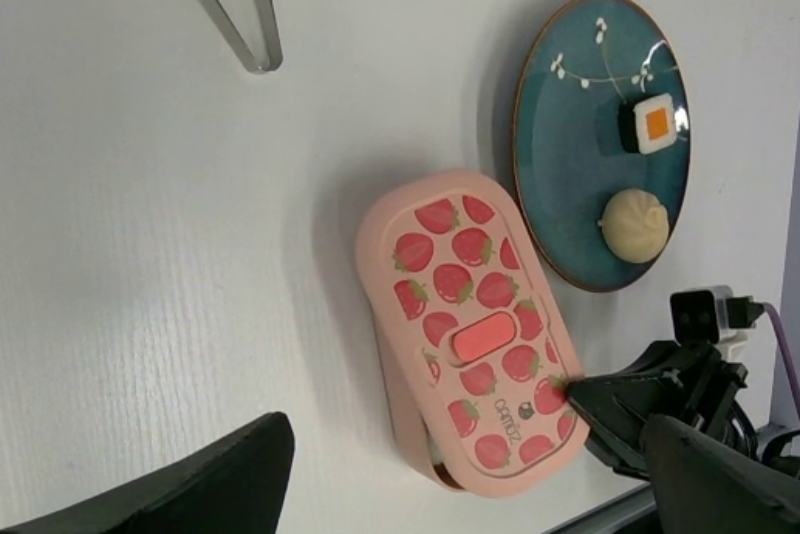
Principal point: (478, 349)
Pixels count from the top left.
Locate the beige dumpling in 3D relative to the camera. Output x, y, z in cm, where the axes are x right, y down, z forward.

(12.2, -10.0, 46.7)

